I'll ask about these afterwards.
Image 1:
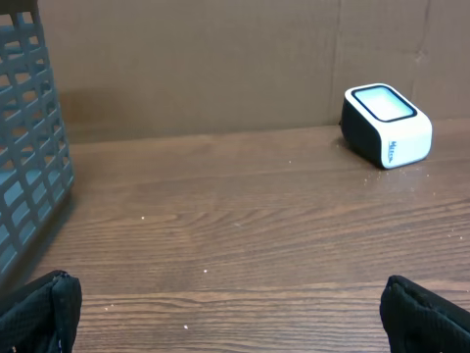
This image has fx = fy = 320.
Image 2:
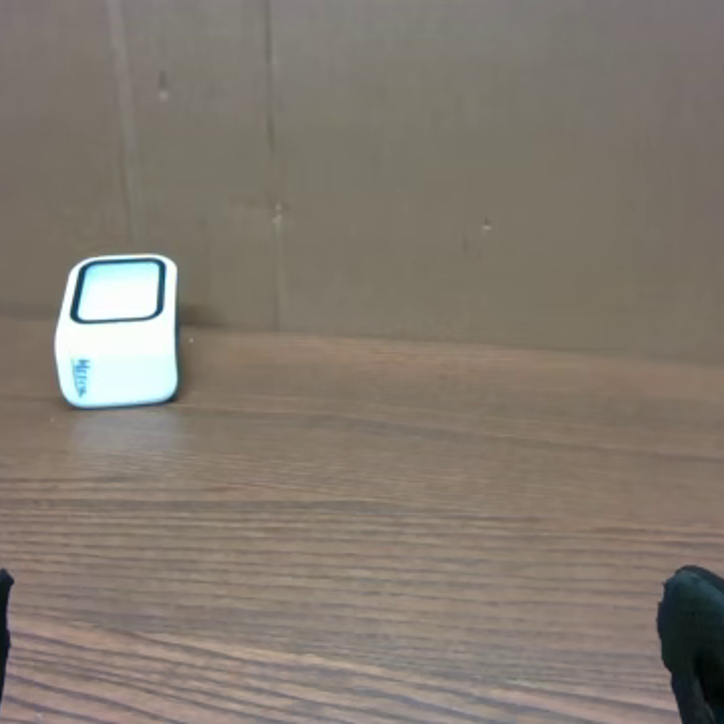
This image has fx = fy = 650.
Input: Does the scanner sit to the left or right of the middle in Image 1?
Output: right
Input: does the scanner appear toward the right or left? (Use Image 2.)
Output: left
